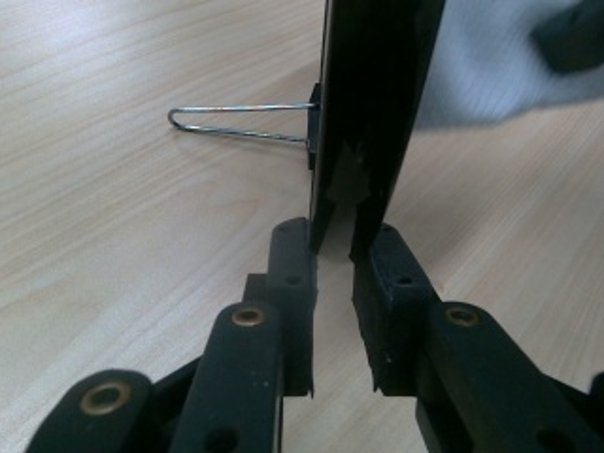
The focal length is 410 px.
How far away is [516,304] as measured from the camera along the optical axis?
199mm

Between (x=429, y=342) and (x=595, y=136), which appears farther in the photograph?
(x=595, y=136)

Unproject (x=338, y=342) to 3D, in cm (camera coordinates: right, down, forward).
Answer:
(1.5, 4.8, 17.1)

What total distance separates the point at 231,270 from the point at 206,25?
0.160 meters

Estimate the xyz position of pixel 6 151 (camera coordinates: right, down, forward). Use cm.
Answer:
(-13.2, -3.3, 17.9)

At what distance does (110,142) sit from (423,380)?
0.177 m

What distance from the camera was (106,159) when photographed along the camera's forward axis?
188mm

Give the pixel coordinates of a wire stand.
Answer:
(236, 123)

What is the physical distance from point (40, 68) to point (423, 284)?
0.723 ft

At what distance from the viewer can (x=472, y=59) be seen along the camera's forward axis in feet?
0.414

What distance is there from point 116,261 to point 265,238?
0.209 ft

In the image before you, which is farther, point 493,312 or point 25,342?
point 493,312

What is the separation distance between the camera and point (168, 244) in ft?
0.574

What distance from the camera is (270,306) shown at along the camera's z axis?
76 millimetres

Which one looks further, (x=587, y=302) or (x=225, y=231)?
(x=587, y=302)

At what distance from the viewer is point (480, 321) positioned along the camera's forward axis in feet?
0.234

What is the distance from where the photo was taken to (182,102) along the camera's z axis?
0.701 feet

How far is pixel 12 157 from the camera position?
178mm
